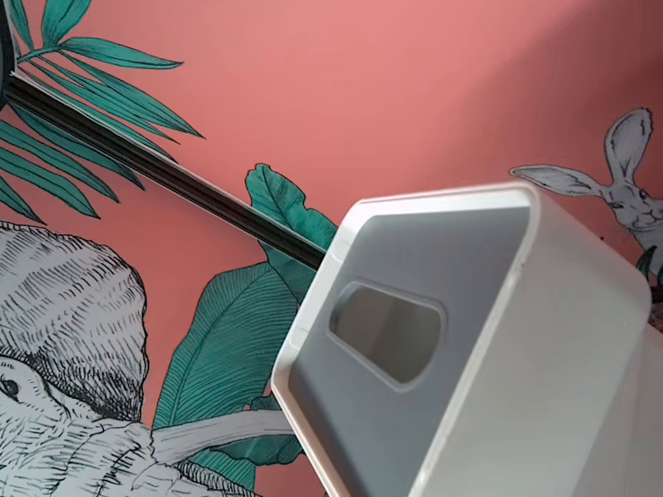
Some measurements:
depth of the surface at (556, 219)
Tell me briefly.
The camera sees the surface at (556, 219) at a depth of 14.1 cm.

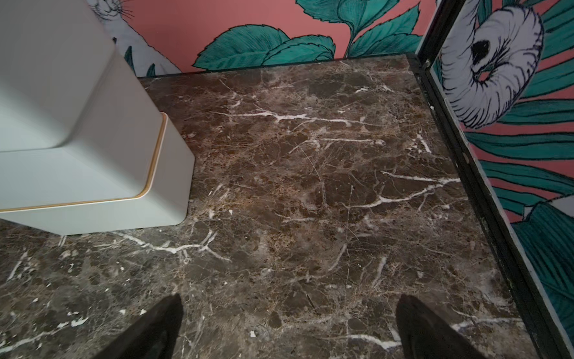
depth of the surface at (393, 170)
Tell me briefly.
The camera sees the surface at (393, 170) at a depth of 35.4 cm.

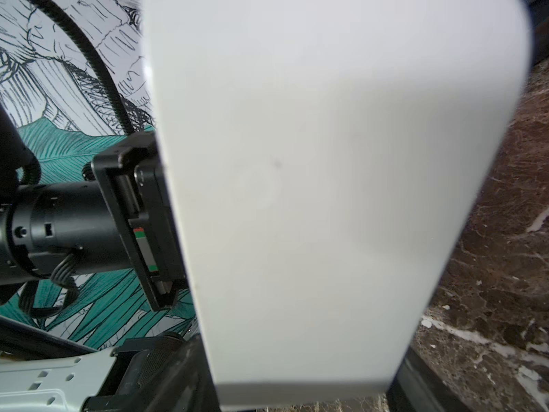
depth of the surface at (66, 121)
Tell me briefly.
The camera sees the surface at (66, 121) at a depth of 45.3 cm.

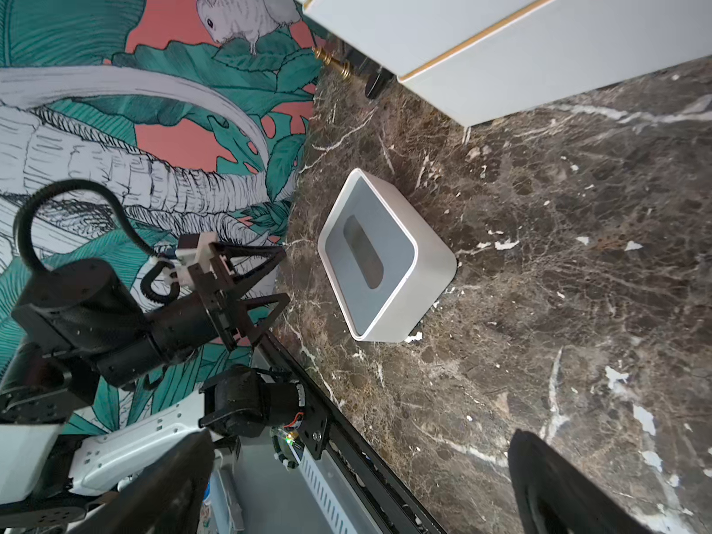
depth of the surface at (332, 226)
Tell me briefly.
The camera sees the surface at (332, 226) at a depth of 41.5 cm.

